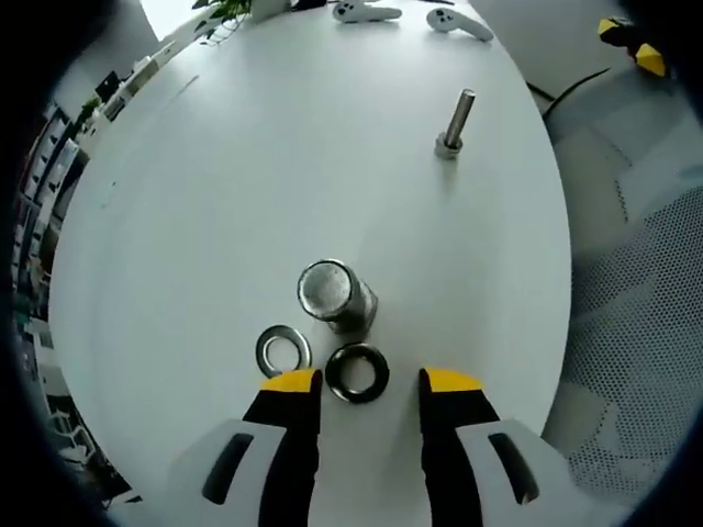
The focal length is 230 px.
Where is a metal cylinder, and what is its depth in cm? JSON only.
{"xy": [333, 295], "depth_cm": 7.0}
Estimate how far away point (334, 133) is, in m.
0.17
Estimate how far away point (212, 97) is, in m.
0.20
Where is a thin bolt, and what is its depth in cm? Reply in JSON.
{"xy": [467, 96], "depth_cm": 10.0}
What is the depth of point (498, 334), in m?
0.13
